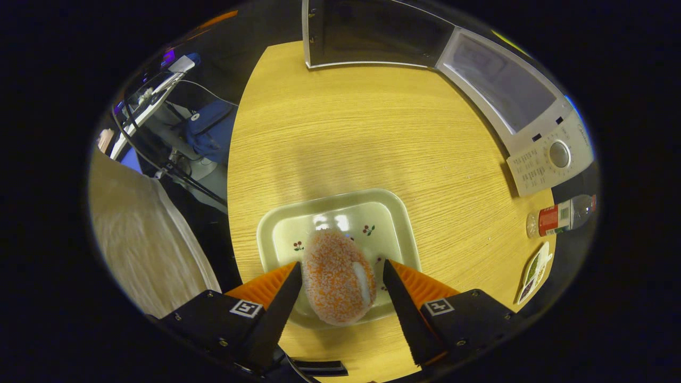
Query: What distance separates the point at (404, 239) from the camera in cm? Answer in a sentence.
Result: Seen from the camera, the point at (404, 239) lies at a depth of 15.4 centimeters.
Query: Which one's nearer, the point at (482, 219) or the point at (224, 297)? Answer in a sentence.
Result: Comparing the point at (482, 219) and the point at (224, 297), the smaller distance from the camera belongs to the point at (224, 297).
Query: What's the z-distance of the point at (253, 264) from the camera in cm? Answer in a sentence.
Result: The point at (253, 264) lies at roughly 14.7 centimeters from the camera.
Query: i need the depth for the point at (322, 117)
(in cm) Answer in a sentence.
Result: From the lens, the point at (322, 117) is about 20.3 centimeters away.
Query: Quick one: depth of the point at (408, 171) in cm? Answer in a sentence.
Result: The distance from the camera to the point at (408, 171) is 18.3 centimeters.
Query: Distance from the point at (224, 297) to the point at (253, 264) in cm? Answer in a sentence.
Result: The distance separating the point at (253, 264) and the point at (224, 297) is roughly 8.6 centimeters.
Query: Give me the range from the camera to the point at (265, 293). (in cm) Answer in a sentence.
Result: The point at (265, 293) appears at a camera distance of 8.7 centimeters.
